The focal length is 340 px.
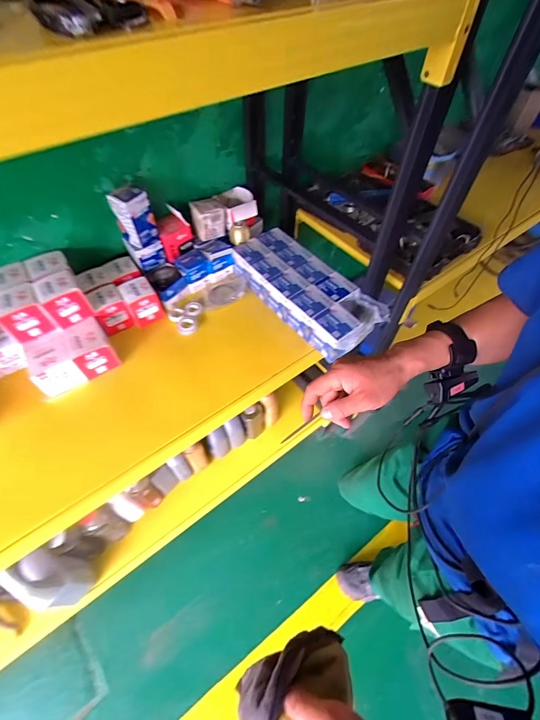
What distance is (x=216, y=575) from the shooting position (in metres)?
1.167

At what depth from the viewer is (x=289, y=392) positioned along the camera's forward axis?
1246 mm

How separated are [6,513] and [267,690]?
0.578m

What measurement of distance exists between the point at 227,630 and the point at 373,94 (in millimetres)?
1711

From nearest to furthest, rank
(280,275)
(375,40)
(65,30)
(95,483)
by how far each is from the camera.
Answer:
(65,30) < (375,40) < (95,483) < (280,275)

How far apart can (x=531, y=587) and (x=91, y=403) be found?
78.2cm

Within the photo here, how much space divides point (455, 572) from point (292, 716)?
0.933 feet

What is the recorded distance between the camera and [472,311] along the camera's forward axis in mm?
450

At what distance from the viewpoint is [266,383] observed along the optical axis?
0.776 metres

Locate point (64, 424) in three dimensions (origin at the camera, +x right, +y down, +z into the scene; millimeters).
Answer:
(-440, 138, 725)

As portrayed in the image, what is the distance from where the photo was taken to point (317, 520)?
1272 mm

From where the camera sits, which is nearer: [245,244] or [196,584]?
[245,244]

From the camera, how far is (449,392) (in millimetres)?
457

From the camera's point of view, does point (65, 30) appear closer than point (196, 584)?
Yes

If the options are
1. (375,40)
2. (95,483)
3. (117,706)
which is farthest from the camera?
(117,706)

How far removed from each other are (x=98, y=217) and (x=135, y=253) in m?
0.114

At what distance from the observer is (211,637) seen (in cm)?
107.5

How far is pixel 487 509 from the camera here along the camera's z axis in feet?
0.993

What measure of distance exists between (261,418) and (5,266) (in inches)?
31.78

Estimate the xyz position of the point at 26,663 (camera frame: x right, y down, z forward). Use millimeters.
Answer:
(-744, 929, 1034)

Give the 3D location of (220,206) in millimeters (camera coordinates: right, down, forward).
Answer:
(-129, -399, 877)

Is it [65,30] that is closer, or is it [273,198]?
[65,30]

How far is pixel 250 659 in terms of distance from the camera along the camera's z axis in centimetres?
103.9
